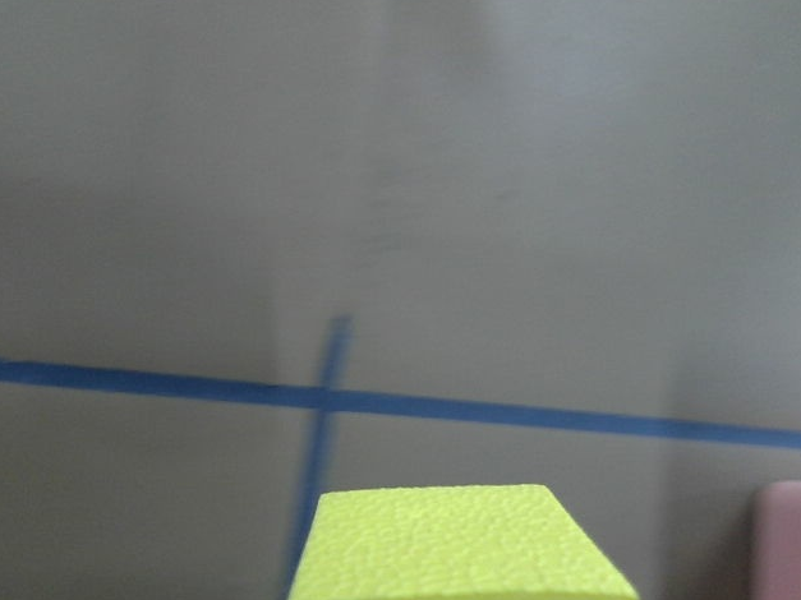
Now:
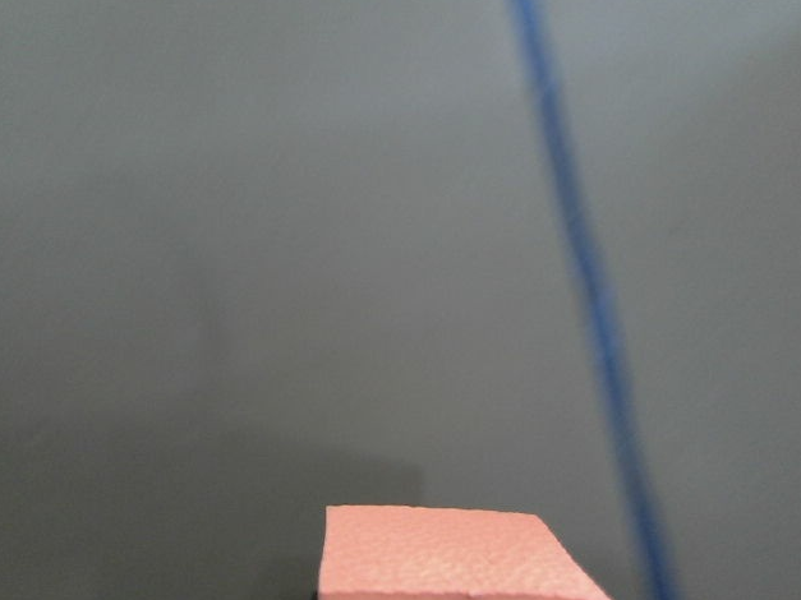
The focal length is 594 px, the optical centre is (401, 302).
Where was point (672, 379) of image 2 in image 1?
out of view
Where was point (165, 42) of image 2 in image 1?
[29, 461]
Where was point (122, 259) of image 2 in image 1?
out of view
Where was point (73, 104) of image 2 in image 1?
out of view
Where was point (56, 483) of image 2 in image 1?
out of view
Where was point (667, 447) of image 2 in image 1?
out of view
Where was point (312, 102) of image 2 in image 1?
[133, 545]
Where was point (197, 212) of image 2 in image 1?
out of view
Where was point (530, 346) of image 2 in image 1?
out of view
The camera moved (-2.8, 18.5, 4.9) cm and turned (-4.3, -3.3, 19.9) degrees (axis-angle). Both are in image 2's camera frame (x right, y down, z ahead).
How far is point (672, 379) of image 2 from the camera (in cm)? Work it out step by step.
Same point in image 1: out of view, so can't triangulate
Estimated depth ≈ 22.0 cm
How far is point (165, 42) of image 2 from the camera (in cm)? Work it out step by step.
Same point in image 1: (29, 461)
Lens distortion: small
With the camera's turn undone = (29, 461) rotated by (4.3, 3.3, -19.9) degrees = (146, 515)
Disparity in y = 515 - 42 = 473 px
Pixels from centre = 515 - 302 = 213 px
Depth = (focal length · move down - pixels from centre · move ahead) / disparity = (594 · 18.5 - 213 · 4.9) / 473 = (10989 - 1043.7) / 473 = 9945.3 / 473 = 21.0 cm
